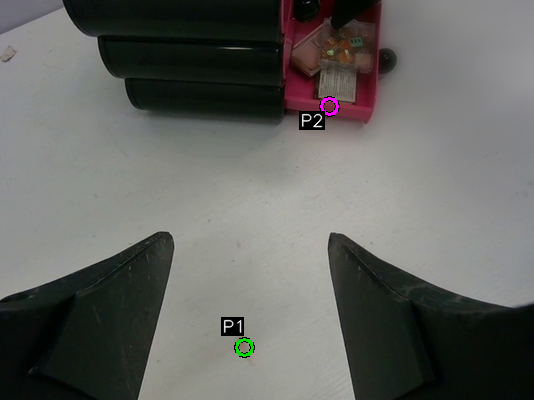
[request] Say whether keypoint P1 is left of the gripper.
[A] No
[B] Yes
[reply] B
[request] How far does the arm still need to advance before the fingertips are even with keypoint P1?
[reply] 1.3 cm
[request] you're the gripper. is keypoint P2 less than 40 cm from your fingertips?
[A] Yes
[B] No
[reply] A
